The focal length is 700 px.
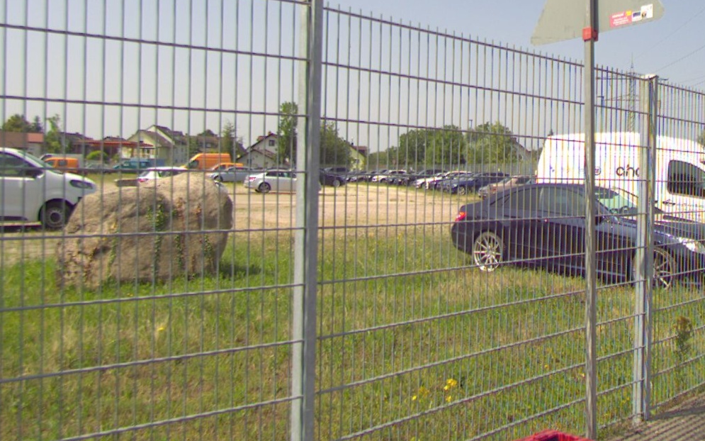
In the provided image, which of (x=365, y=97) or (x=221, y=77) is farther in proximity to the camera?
(x=365, y=97)

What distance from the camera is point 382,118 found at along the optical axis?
285 cm

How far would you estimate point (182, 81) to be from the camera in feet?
7.96

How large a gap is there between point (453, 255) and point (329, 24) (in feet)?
33.3

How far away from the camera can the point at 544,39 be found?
384 centimetres

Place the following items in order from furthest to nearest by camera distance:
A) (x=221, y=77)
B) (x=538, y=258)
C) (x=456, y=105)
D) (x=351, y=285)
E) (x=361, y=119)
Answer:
(x=538, y=258), (x=351, y=285), (x=456, y=105), (x=361, y=119), (x=221, y=77)

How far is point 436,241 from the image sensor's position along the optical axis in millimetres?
15173

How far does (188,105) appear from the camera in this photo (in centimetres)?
243

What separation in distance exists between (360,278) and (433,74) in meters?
6.79

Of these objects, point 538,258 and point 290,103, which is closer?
point 290,103

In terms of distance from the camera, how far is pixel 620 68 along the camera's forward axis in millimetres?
3839

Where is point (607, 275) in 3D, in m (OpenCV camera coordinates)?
(3.49, 0.74, 9.31)

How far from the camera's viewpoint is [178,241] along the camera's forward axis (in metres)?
9.45

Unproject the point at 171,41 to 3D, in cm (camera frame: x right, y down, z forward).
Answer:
(-59, -57, 241)

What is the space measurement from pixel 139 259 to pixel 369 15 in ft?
23.2

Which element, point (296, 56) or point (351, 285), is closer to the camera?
point (296, 56)

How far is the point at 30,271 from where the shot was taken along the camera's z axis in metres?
10.5

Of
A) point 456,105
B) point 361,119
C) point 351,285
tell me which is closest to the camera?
point 361,119

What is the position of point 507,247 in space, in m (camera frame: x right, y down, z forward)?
(2.35, 0.41, 10.46)

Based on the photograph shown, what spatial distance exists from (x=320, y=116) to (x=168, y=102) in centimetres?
54

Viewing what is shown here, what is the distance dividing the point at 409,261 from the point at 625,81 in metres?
7.37

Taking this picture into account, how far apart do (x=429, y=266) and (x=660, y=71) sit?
21.8 feet

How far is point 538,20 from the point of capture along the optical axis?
3.89m
